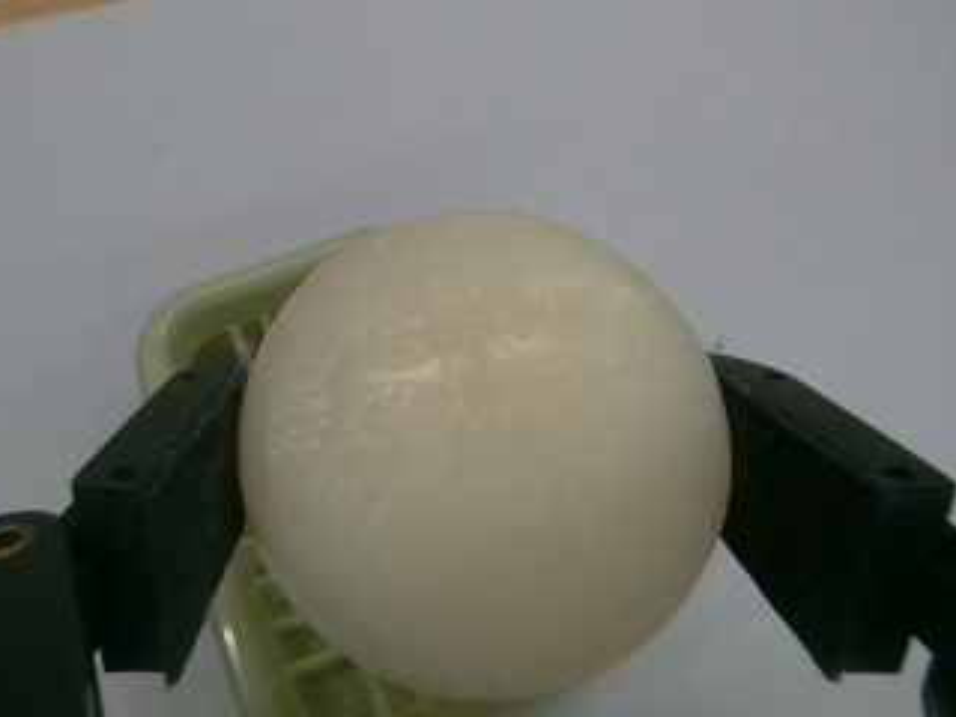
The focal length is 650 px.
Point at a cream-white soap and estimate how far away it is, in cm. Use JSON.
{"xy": [485, 431], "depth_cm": 7.5}
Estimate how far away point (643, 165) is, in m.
0.235
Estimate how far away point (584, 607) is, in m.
0.074
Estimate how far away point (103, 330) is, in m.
0.196
